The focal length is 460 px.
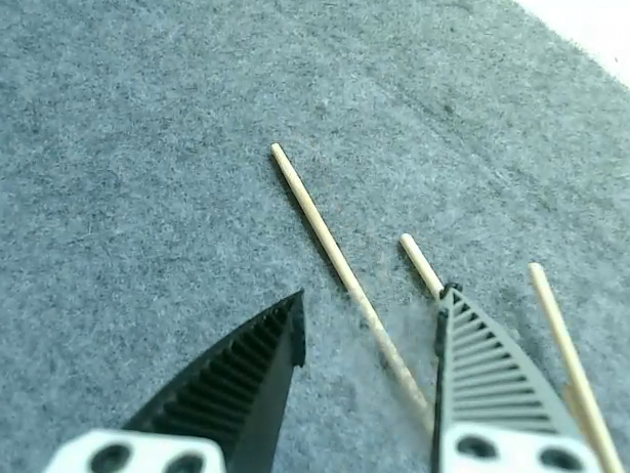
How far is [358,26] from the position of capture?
0.783 ft

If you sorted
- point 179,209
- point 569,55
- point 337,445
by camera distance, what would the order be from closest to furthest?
point 337,445
point 179,209
point 569,55

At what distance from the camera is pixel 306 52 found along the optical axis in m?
0.231

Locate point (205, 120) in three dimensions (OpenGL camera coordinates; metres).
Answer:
(-0.051, 0.054, -0.217)

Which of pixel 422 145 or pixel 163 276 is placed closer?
pixel 163 276

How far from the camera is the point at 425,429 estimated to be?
0.600ft

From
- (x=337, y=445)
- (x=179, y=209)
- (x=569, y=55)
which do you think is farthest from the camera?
(x=569, y=55)

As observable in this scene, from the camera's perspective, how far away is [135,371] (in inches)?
7.29

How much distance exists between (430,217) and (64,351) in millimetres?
165

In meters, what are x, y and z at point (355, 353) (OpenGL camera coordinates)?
(0.017, -0.049, -0.191)

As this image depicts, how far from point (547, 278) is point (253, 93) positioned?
15.9cm

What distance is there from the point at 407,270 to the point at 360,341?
3.7 centimetres

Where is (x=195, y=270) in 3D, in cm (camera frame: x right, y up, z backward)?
(-5.1, -1.5, -19.9)

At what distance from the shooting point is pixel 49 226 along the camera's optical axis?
198 millimetres

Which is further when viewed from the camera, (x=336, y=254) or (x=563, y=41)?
(x=563, y=41)

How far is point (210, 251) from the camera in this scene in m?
0.201

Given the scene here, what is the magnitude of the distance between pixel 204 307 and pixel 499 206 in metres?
0.140

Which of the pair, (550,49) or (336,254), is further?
(550,49)

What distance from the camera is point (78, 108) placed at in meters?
0.213

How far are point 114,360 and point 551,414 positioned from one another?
16.2cm

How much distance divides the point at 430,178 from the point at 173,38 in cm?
14.2

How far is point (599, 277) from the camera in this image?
0.204 m

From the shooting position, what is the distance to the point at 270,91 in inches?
8.84
